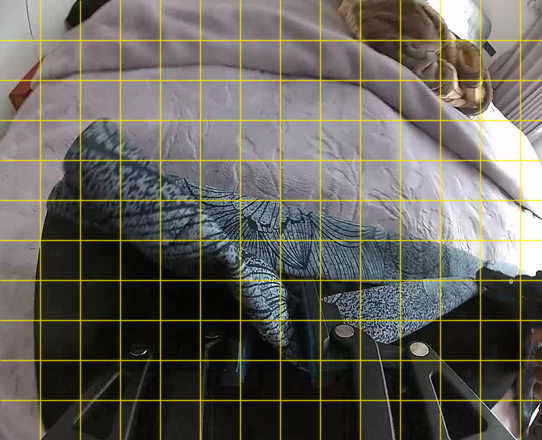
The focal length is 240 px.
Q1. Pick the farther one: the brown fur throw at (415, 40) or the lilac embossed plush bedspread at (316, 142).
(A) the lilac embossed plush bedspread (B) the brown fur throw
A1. B

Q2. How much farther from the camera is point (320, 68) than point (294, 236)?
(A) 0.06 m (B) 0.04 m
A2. B

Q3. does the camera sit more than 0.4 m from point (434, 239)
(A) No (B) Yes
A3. A

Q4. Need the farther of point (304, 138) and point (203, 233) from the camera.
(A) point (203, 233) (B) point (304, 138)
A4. B

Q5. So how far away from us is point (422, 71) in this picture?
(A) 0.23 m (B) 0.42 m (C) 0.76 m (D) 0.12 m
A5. A

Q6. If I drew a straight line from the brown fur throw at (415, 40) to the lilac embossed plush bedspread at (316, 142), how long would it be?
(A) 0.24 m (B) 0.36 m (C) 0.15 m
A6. A

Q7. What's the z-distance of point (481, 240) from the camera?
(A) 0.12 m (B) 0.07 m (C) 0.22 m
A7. C

